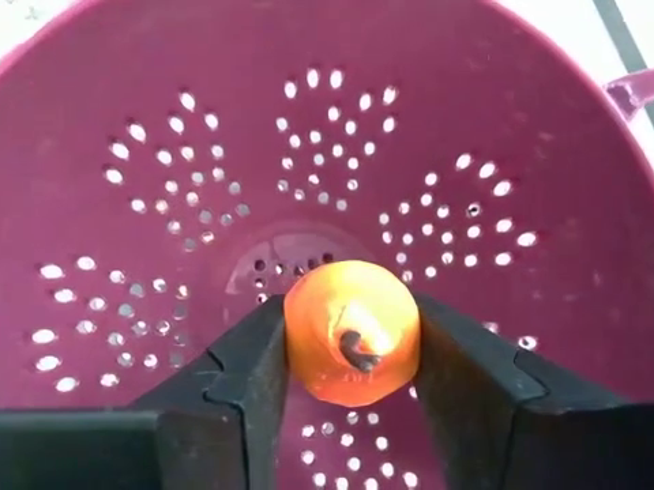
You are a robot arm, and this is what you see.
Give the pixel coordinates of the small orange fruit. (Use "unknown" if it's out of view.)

(352,332)

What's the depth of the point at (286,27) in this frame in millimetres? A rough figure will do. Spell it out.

One hundred three millimetres.

